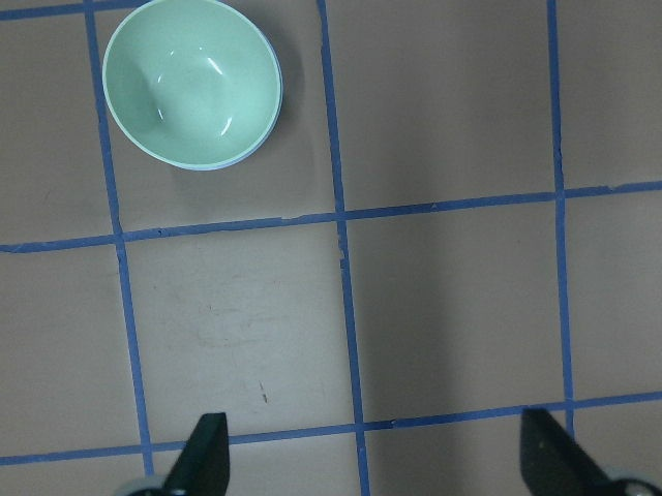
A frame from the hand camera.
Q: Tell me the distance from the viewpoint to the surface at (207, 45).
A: Approximately 47.5 centimeters.
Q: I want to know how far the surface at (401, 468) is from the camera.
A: I'd say 54.8 centimeters.
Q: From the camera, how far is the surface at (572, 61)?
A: 51.1 centimeters, roughly.
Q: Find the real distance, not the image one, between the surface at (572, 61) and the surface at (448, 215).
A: Somewhere around 20.9 centimeters.
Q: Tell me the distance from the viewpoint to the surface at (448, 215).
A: Maybe 52.4 centimeters.
